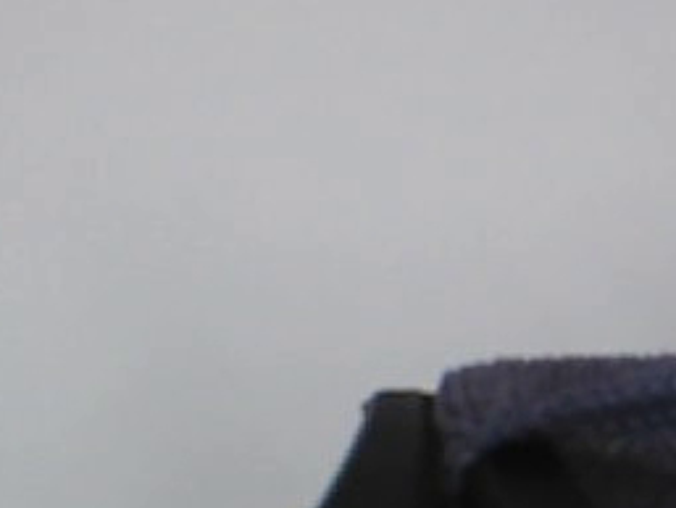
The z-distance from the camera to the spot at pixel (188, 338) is 21.7 inches.
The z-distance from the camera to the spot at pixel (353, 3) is 28.0 inches.
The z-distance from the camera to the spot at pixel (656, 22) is 27.4 inches.
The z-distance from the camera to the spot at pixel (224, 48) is 27.0 inches.
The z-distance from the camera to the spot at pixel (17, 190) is 24.1 inches.
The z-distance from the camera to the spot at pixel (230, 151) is 24.8 inches.
